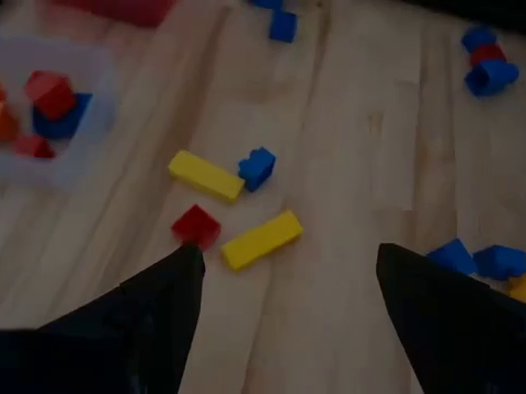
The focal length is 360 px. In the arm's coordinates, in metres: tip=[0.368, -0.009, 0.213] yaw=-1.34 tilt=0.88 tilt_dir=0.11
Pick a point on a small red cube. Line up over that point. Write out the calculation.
Small red cube: pixel (197, 226)
Spot straight below the gripper: (240, 349)
Gap right in the picture: about -0.043 m
Gap up in the picture: about 0.096 m
Picture right, in the arm's axes = (cos(yaw), sin(yaw)) = (cos(-1.34), sin(-1.34)) = (0.229, -0.973)
Picture up, in the arm's axes = (-sin(yaw), cos(yaw)) = (0.973, 0.229)
Move = gap right * picture right + gap up * picture up = -0.043 * (0.229, -0.973) + 0.096 * (0.973, 0.229) = (0.084, 0.064) m
Goal = tip + move = (0.368, -0.009) + (0.084, 0.064) = (0.452, 0.055) m
Distance to move = sqrt(0.084^2 + 0.064^2) = 0.106 m
Lined up before moving (within 0.02 m)? 0.106 >= 0.02, so no
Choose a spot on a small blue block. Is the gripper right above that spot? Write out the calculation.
Small blue block: pixel (256, 165)
Spot straight below the gripper: (240, 349)
Gap right in the picture: about 0.007 m
Gap up in the picture: about 0.156 m
Picture right, in the arm's axes = (cos(yaw), sin(yaw)) = (cos(-1.34), sin(-1.34)) = (0.229, -0.973)
Picture up, in the arm's axes = (-sin(yaw), cos(yaw)) = (0.973, 0.229)
Move = gap right * picture right + gap up * picture up = 0.007 * (0.229, -0.973) + 0.156 * (0.973, 0.229) = (0.153, 0.029) m
Goal = tip + move = (0.368, -0.009) + (0.153, 0.029) = (0.521, 0.020) m
Distance to move = sqrt(0.153^2 + 0.029^2) = 0.156 m
Lined up (within 0.02 m)? 0.156 >= 0.02, so no
